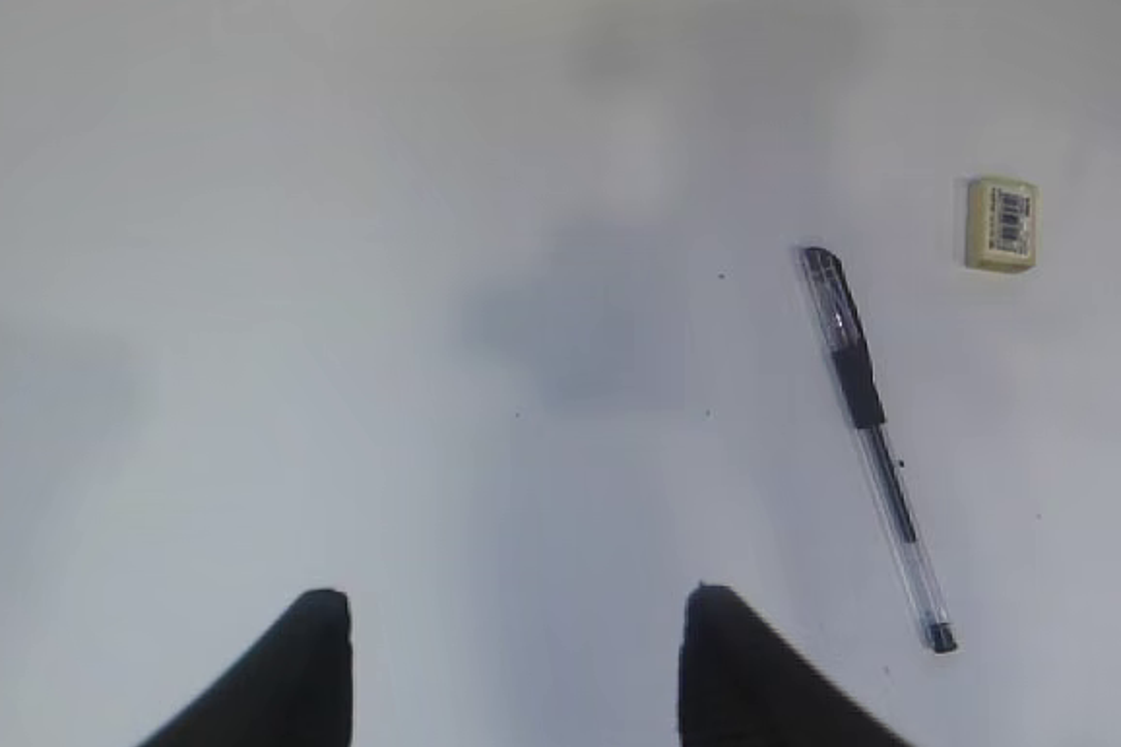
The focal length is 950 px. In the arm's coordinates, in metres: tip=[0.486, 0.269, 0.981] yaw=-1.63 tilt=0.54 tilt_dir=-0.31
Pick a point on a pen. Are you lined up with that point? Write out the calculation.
Pen: pixel (825, 272)
Where the gripper would land: (415, 592)
Error right in the picture ≈ 0.146 m
Error up in the picture ≈ 0.117 m
Picture right, in the arm's axes = (cos(yaw), sin(yaw)) = (cos(-1.63), sin(-1.63)) = (-0.059, -0.998)
Picture up, in the arm's axes = (-sin(yaw), cos(yaw)) = (0.998, -0.059)
Move = error right · picture right + error up · picture up = 0.146 · (-0.059, -0.998) + 0.117 · (0.998, -0.059) = (0.108, -0.153) m
New position = tip + move = (0.486, 0.269) + (0.108, -0.153) = (0.594, 0.116) m
Distance to move = √(0.108² + (-0.153)²) = 0.187 m
Lined up (within 0.02 m)? 0.187 ≥ 0.02, so no
